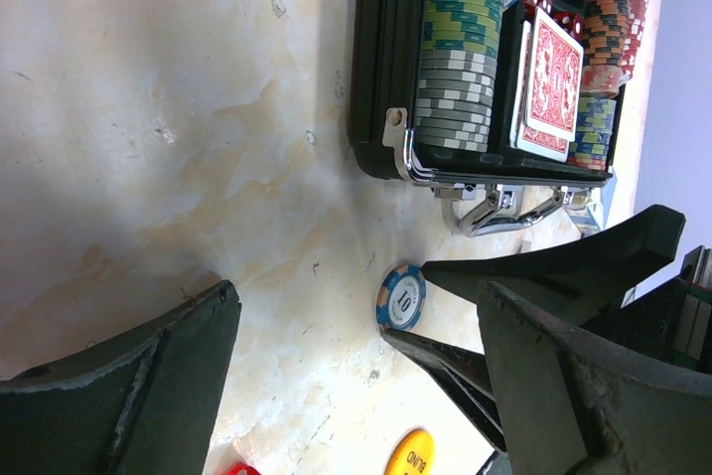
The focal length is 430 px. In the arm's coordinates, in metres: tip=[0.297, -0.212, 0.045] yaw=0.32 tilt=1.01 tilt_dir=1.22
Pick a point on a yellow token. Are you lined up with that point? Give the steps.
Yellow token: pixel (412, 444)
Going straight down, the gripper lands at: (294, 274)
Error right in the image ≈ 0.092 m
Error up in the image ≈ -0.123 m
Image right, in the arm's axes = (cos(yaw), sin(yaw)) = (cos(0.32), sin(0.32)) = (0.949, 0.315)
Image up, in the arm's axes = (-sin(yaw), cos(yaw)) = (-0.315, 0.949)
Move = error right × image right + error up × image up = 0.092 × (0.949, 0.315) + (-0.123) × (-0.315, 0.949) = (0.126, -0.088) m
New position = tip + move = (0.297, -0.212) + (0.126, -0.088) = (0.423, -0.300) m
Distance to move = √(0.126² + (-0.088)²) = 0.154 m
Lined up (within 0.02 m)? 0.154 ≥ 0.02, so no
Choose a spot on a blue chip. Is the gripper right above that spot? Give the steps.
Blue chip: pixel (400, 300)
Going straight down, the gripper lands at: (294, 274)
Error right in the image ≈ 0.071 m
Error up in the image ≈ -0.025 m
Image right, in the arm's axes = (cos(yaw), sin(yaw)) = (cos(0.32), sin(0.32)) = (0.949, 0.315)
Image up, in the arm's axes = (-sin(yaw), cos(yaw)) = (-0.315, 0.949)
Move = error right × image right + error up × image up = 0.071 × (0.949, 0.315) + (-0.025) × (-0.315, 0.949) = (0.075, -0.001) m
New position = tip + move = (0.297, -0.212) + (0.075, -0.001) = (0.372, -0.213) m
Distance to move = √(0.075² + (-0.001)²) = 0.075 m
Lined up (within 0.02 m)? 0.075 ≥ 0.02, so no
